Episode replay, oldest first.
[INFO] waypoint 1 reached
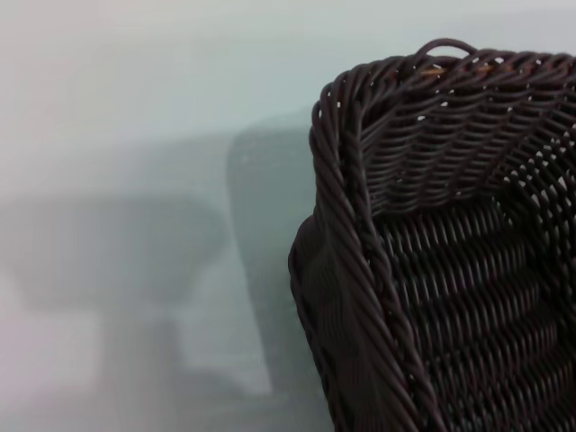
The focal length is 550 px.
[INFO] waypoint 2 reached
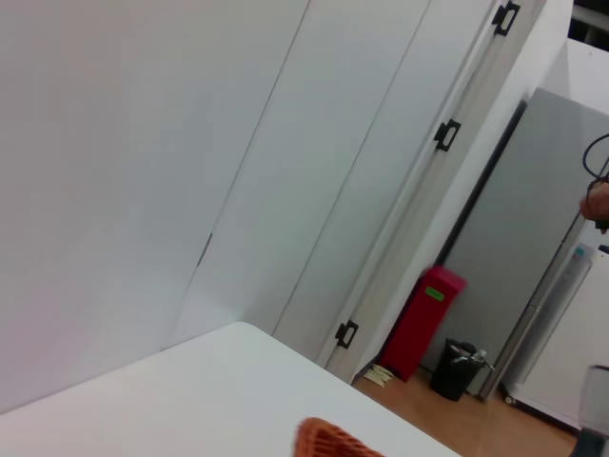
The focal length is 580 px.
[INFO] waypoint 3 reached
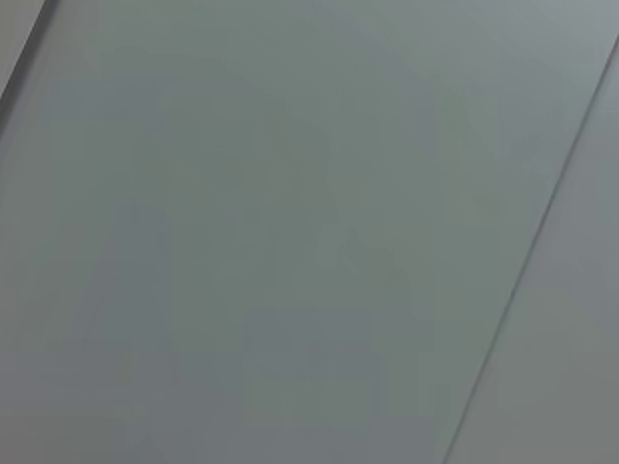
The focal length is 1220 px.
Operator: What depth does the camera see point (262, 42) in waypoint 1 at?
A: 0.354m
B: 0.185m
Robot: A
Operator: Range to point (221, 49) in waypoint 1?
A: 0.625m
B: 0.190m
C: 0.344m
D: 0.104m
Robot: C
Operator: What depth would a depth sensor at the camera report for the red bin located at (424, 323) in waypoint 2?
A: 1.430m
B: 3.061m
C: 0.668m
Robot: B
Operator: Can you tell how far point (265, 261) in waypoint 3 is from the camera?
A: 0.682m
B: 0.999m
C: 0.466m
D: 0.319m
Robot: C
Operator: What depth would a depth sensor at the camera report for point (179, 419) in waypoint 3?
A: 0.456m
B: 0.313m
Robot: A
